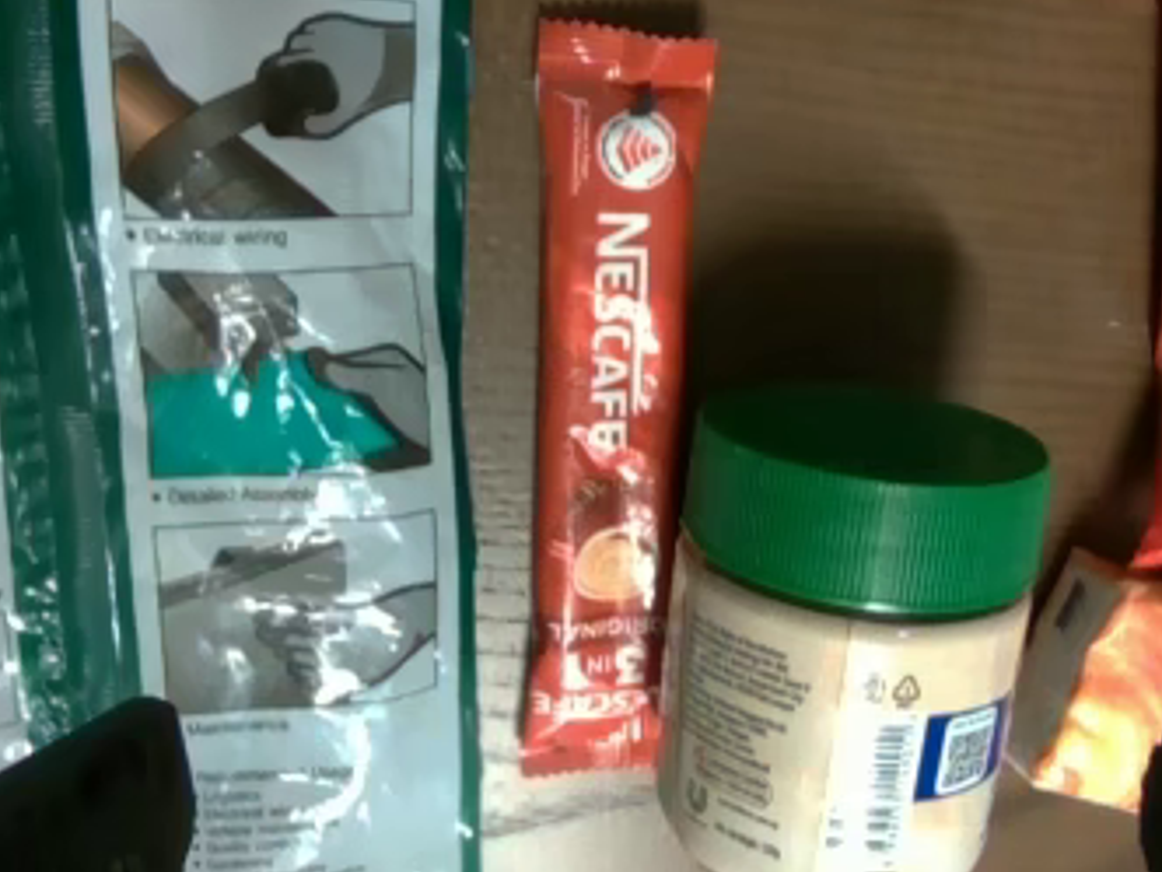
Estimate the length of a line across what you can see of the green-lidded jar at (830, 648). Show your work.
Physical size ≈ 6.0 cm
Edge pixels: (674, 625), (1013, 675)
Apparent size = √((1013 − 674)² + (675 − 625)²) = 343 px
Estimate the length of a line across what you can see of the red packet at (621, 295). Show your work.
Physical size ≈ 15.4 cm
Edge pixels: (610, 767), (628, 32)
Apparent size = √((628 − 610)² + (767 − 32)²) = 735 px
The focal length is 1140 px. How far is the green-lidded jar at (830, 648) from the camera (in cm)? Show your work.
Depth = focal length × physical size / apparent size = 1140 × 6.0 / 343 = 19.9 cm
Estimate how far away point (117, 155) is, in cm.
18.7
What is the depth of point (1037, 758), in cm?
25.1
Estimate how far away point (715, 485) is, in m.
0.20
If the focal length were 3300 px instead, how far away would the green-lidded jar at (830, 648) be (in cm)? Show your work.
Depth = focal length × physical size / apparent size = 3300 × 6.0 / 343 = 57.7 cm
